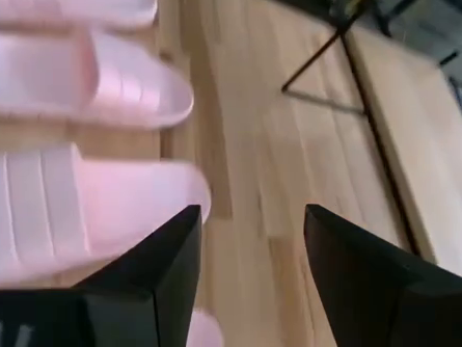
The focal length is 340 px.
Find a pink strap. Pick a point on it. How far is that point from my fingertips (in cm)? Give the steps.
Where the fingertips would meet: at (257, 217), depth ~ 10.9 cm
Pink strap: at (28, 212), depth ~ 24.7 cm
Ahead = object depth - fingertip depth = 24.7 - 10.9 = 13.8 cm
Right of the fingertips ~ -15.7 cm
Down from the fingertips ~ 2.0 cm
Distance = sqrt(ahead**2 + right**2 + down**2) = sqrt(13.8**2 + (-15.7)**2 + 2.0**2) = 21.0 cm
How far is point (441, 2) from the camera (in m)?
4.096
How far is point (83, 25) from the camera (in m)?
0.400
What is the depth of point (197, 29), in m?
0.508
